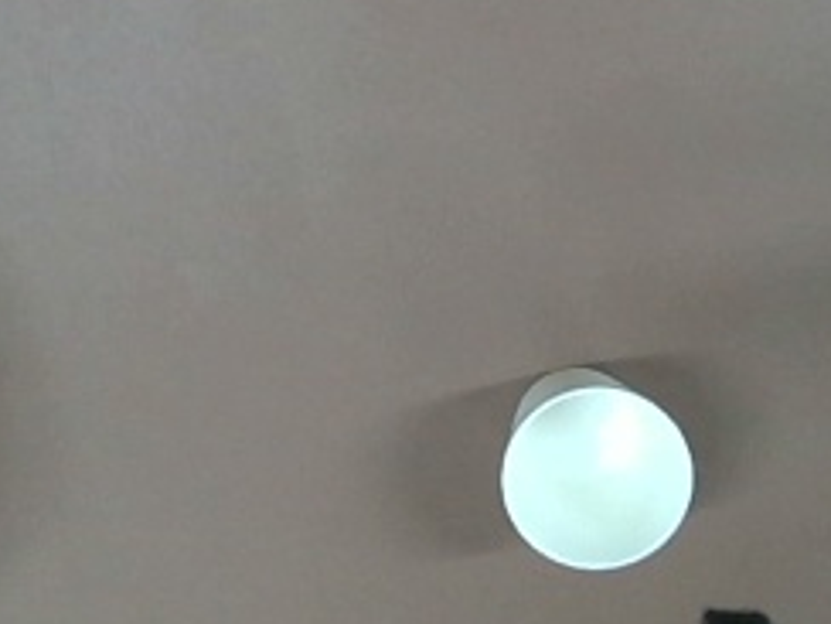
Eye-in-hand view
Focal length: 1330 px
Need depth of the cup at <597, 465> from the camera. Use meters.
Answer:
0.538
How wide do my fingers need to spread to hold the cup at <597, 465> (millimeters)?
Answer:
75
